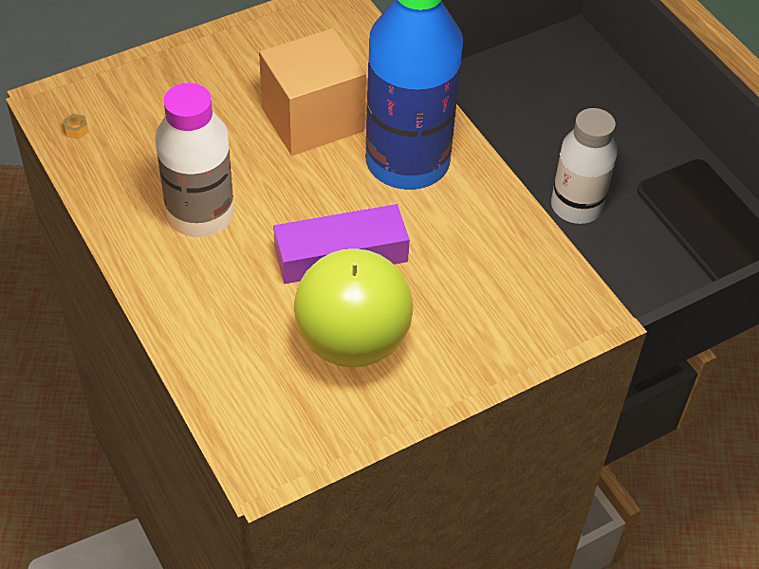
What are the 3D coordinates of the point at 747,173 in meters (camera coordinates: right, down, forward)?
(0.303, -0.092, 1.110)

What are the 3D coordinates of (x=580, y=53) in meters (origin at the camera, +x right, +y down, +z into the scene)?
(0.181, -0.208, 1.211)

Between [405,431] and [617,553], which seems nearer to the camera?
[405,431]

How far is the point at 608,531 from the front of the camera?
1.219 metres

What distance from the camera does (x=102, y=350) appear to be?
1.057 m

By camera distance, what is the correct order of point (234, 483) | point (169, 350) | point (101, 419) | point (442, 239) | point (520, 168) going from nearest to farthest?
point (234, 483) < point (169, 350) < point (442, 239) < point (520, 168) < point (101, 419)

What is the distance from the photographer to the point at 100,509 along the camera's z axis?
1.322m

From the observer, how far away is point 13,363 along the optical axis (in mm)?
1424

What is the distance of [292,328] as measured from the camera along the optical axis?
879mm

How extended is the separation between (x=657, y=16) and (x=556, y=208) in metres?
0.194

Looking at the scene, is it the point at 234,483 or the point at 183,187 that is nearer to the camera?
the point at 234,483

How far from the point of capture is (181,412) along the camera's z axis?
837mm

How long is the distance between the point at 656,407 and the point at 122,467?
50.5 centimetres

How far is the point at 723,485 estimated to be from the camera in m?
1.361

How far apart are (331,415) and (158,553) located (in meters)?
0.493

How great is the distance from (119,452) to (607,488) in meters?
0.449

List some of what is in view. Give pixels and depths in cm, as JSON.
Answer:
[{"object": "bottle", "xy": [194, 163], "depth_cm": 86.5}, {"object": "nut", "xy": [74, 121], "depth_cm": 98.1}]

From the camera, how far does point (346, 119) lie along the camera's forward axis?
3.178ft
